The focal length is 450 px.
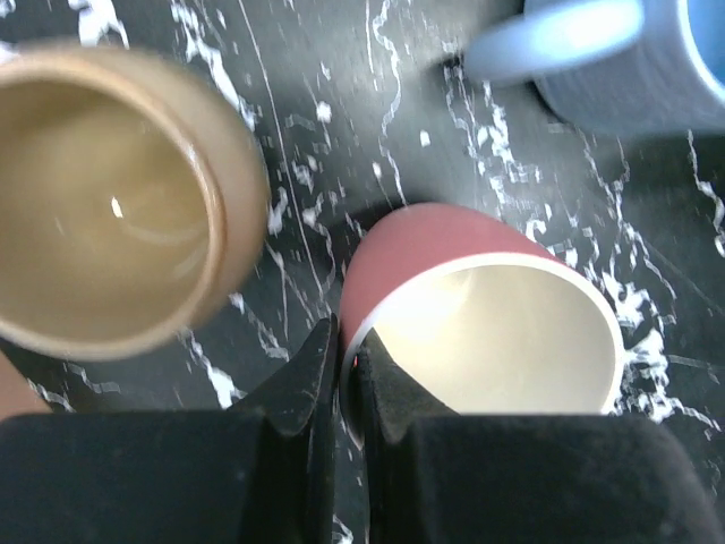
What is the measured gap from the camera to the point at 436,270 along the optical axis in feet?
0.366

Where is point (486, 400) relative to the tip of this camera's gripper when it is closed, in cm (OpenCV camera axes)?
(5.1, 2.8, 1.7)

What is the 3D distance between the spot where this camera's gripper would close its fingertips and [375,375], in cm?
5.4

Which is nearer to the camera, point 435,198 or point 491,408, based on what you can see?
point 491,408

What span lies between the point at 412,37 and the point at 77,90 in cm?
13.5

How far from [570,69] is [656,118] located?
3.7 centimetres

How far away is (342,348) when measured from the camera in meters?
0.122

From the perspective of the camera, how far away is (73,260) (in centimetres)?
17.2

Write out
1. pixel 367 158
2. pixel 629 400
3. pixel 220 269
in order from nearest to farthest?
pixel 220 269
pixel 367 158
pixel 629 400

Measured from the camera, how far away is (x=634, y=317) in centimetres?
25.3

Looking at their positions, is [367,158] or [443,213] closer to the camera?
[443,213]

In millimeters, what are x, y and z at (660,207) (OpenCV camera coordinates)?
(162, -35, 232)

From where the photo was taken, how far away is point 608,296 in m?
0.247

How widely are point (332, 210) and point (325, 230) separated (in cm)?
1.1

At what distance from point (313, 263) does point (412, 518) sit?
7.78 inches

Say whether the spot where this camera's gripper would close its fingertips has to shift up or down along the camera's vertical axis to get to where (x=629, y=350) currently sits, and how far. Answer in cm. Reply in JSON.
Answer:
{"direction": "down", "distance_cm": 2.6}

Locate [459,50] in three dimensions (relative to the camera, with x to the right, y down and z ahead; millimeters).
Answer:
(47, -101, 198)

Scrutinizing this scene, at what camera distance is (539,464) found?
0.031 meters

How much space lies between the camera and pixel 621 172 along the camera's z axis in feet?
0.734

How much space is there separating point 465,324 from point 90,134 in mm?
172

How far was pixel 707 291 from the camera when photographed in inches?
9.90

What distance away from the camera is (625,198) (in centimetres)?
22.8

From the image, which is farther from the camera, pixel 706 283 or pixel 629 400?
pixel 629 400

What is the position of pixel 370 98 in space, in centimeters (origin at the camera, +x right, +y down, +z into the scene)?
(0.8, -8.0, 20.2)

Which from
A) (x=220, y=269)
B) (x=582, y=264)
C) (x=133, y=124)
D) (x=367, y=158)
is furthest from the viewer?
(x=582, y=264)

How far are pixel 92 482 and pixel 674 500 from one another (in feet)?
0.132

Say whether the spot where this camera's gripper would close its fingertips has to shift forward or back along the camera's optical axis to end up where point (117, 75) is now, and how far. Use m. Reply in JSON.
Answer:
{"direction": "back", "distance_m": 0.038}
